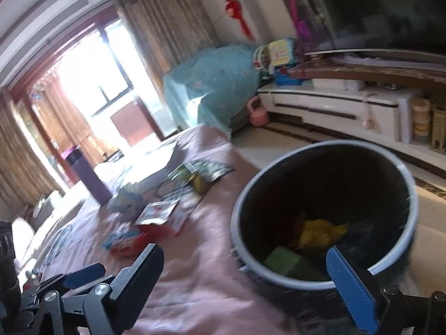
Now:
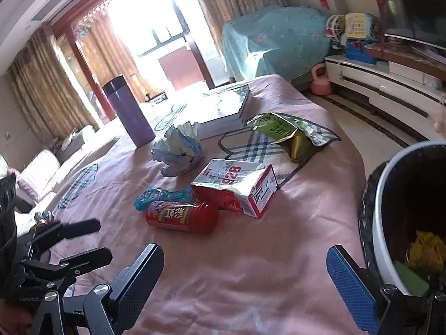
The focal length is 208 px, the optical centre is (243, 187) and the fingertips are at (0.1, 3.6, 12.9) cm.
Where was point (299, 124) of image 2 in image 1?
[204, 167]
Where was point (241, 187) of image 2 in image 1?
[161, 219]
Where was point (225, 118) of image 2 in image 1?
[157, 173]
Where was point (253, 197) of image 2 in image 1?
[168, 223]
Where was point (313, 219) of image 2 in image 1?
[205, 230]
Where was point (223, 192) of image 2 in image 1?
[151, 225]
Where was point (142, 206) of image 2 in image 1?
[108, 246]
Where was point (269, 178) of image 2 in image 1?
[179, 209]
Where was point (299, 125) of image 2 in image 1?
[203, 168]
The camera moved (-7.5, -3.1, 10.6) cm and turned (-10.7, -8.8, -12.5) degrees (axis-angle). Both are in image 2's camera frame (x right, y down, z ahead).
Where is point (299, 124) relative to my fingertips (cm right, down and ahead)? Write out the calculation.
Same point in image 1: (204, 167)
Lens distortion: too large to triangulate
Depth ≈ 28.2 cm
Right of the camera ≈ 8.1 cm
Down from the camera ≈ -9.0 cm
From the fingertips = (right, down, depth) - fingertips = (8.1, -9.0, 28.2) - (0.1, 3.6, 12.9) = (8.0, -12.6, 15.3) cm
If I closed now, would that point be between the fingertips? no
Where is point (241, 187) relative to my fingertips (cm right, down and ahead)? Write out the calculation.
Same point in image 1: (161, 219)
Lens distortion: too large to triangulate
Depth ≈ 19.8 cm
Right of the camera = (x - centre x) × depth / focal length = (241 - 243) × 19.8 / 208 = -0.2 cm
Down from the camera = (y - centre y) × depth / focal length = (187 - 187) × 19.8 / 208 = 0.0 cm
From the fingertips = (right, down, depth) - fingertips = (-0.2, 0.0, 19.8) - (0.1, 3.6, 12.9) = (-0.3, -3.6, 6.9) cm
If I closed now, would that point be between the fingertips? no
